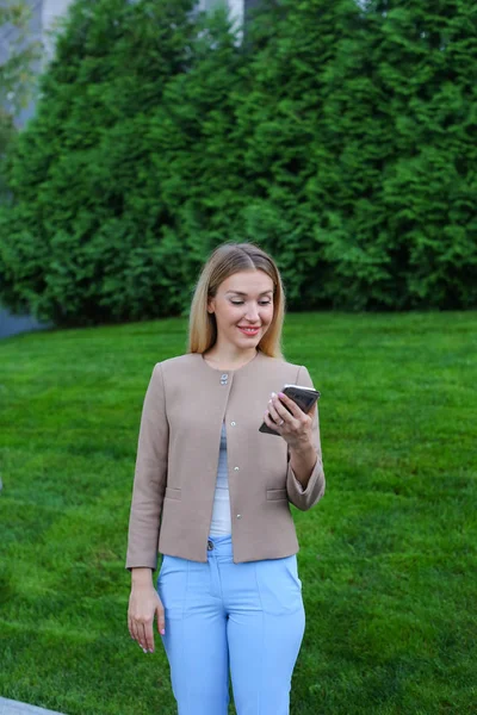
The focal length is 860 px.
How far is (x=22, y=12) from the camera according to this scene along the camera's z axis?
44.6ft

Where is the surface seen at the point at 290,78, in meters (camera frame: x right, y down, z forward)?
(0.61, -3.31, 10.14)

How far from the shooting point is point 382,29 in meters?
9.15

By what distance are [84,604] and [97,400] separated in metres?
2.93

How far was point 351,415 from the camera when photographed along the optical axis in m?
6.00

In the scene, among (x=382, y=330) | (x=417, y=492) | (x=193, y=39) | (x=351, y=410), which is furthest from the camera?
(x=193, y=39)

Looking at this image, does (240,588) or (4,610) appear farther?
(4,610)

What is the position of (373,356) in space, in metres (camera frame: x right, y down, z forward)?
(1.17, -0.01, 7.40)

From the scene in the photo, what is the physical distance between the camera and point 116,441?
19.7 ft

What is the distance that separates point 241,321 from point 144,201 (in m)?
9.38

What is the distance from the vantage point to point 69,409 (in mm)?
6852

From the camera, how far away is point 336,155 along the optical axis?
9.78m

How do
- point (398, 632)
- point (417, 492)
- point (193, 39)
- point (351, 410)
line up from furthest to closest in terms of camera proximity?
point (193, 39) > point (351, 410) > point (417, 492) > point (398, 632)

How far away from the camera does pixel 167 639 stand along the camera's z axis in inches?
89.6

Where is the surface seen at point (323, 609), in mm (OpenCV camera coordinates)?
(392, 1161, 3938)

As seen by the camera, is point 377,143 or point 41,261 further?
point 41,261

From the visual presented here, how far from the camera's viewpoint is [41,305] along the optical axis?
12.6 meters

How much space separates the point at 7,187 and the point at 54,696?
11.0m

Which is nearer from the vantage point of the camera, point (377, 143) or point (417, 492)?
point (417, 492)

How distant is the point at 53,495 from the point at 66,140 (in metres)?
8.16

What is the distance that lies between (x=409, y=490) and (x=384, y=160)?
5589mm

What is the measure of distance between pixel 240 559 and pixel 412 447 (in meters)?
3.39

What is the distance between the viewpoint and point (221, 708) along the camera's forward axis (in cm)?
227
